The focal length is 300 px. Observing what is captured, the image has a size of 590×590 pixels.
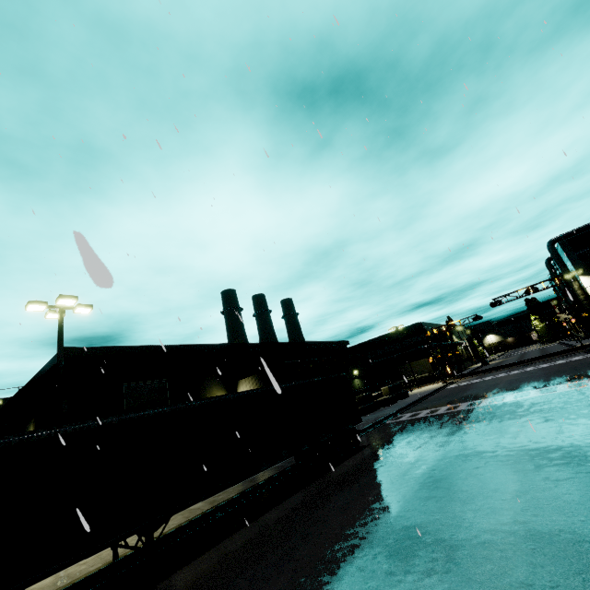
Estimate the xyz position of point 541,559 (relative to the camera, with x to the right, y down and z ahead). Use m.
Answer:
(3.83, 4.11, 4.59)

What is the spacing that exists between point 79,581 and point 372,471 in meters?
9.41

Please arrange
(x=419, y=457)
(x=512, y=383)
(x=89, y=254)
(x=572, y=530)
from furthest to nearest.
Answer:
1. (x=512, y=383)
2. (x=419, y=457)
3. (x=572, y=530)
4. (x=89, y=254)

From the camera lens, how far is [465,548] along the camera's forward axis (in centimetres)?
532

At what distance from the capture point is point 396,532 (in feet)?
21.4

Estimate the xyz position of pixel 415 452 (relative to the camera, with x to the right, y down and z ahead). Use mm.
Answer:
(5053, 6602, 12391)

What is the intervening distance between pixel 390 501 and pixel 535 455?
449cm

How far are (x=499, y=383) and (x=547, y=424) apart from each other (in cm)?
1869

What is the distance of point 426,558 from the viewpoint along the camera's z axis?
5.36m

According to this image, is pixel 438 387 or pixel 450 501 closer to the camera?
pixel 450 501

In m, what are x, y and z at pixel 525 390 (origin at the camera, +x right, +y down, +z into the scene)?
(15.62, 6.45, 19.95)

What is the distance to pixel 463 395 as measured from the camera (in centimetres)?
2634

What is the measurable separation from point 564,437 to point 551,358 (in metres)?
36.5

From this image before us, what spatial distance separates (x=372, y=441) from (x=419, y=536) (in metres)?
11.6

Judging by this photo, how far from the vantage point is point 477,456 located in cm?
982

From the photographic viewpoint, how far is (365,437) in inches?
740

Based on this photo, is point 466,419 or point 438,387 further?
point 438,387

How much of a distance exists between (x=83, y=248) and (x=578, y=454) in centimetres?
1177

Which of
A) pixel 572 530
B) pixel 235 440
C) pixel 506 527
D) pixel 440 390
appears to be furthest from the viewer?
pixel 440 390

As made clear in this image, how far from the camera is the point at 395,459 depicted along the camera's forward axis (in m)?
12.1

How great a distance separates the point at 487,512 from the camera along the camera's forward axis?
633 cm

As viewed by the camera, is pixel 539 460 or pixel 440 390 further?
pixel 440 390

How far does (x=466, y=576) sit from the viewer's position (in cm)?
465
